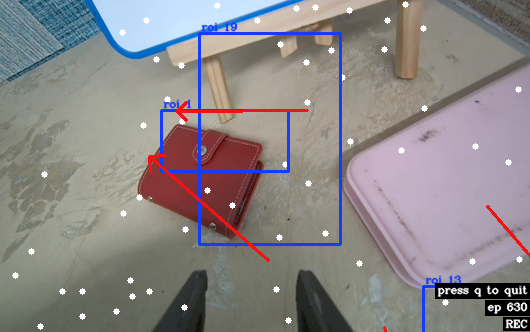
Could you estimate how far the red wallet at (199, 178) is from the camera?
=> Approx. 208 mm
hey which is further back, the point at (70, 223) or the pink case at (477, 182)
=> The point at (70, 223)
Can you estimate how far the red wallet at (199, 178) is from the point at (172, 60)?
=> Approx. 96 mm
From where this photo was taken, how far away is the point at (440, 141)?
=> Approx. 166 mm
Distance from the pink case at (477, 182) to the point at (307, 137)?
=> Approx. 121 mm
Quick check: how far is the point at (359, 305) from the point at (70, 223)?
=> Approx. 286 mm
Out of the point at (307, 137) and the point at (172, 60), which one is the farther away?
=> The point at (307, 137)
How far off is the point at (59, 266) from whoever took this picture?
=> Approx. 221 mm
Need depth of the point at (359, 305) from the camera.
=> Approx. 164 mm
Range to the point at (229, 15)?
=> Approx. 178 mm
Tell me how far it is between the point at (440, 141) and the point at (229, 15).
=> Approx. 178 mm
